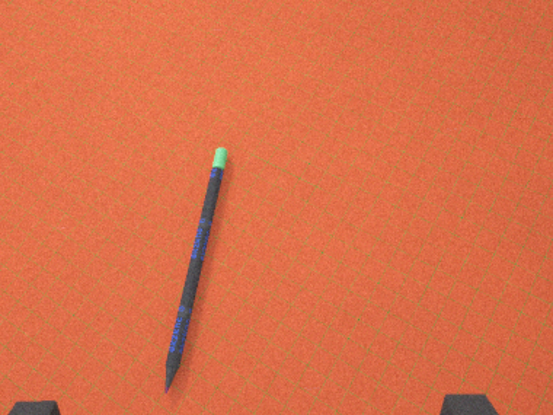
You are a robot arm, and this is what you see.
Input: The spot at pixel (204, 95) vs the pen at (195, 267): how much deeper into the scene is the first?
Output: Around 5.5 cm.
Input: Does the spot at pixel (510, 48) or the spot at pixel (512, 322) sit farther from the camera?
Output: The spot at pixel (510, 48).
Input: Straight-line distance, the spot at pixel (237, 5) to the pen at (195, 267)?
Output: Around 20.3 cm.
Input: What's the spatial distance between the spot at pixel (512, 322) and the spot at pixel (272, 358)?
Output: Around 12.6 cm.
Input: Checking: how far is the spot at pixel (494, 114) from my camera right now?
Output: Around 29.1 cm.
